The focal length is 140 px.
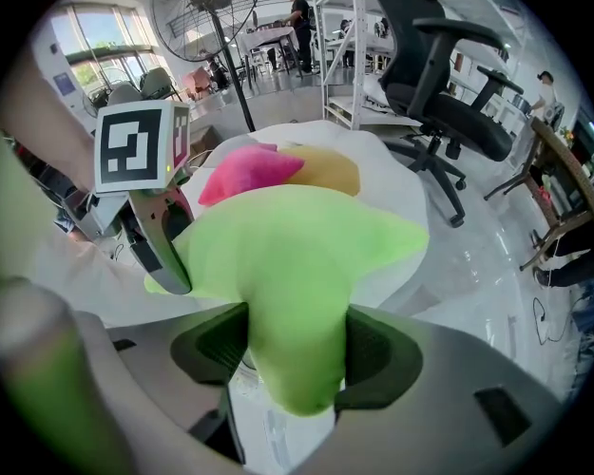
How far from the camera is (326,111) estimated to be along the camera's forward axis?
3.384 ft

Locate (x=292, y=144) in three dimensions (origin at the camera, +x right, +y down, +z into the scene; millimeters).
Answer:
(-20, -395, 547)

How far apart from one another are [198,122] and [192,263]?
4.789ft

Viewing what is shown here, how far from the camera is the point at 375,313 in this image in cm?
6.7

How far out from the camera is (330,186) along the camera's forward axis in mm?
400

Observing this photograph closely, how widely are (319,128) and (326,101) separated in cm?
86.1

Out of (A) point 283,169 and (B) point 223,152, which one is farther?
(B) point 223,152

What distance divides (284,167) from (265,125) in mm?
1138

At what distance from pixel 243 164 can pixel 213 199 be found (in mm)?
169

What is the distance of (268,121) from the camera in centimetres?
106.3

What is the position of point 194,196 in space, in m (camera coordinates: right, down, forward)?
(-0.390, -0.153, 0.465)

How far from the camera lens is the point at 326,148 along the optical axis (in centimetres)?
48.2

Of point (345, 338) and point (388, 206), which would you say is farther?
point (388, 206)

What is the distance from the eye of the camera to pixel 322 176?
422 mm

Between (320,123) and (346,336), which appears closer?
(346,336)

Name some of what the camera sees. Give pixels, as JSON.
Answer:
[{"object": "black office chair", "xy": [449, 98]}]

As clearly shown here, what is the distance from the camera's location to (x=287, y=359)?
0.234 feet

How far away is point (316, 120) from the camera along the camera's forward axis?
3.698 ft
